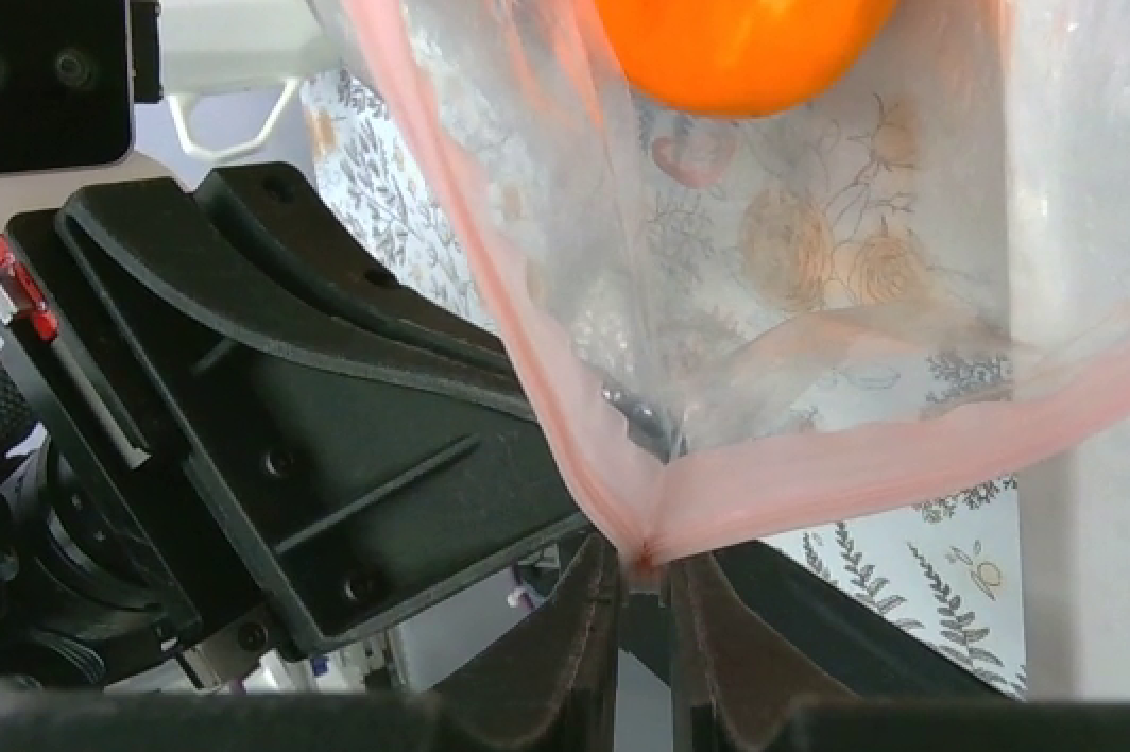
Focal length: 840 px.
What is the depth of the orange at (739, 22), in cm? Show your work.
True size ~ 6.0 cm
Edges: (602, 22), (884, 22)
Size in pixels = 884 - 602 = 282 px
Distance from the camera = focal length * true size / size in pixels = 840 * 6.0 / 282 = 17.9 cm
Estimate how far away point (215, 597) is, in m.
0.17
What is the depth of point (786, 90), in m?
0.18
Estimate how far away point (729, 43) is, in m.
0.17
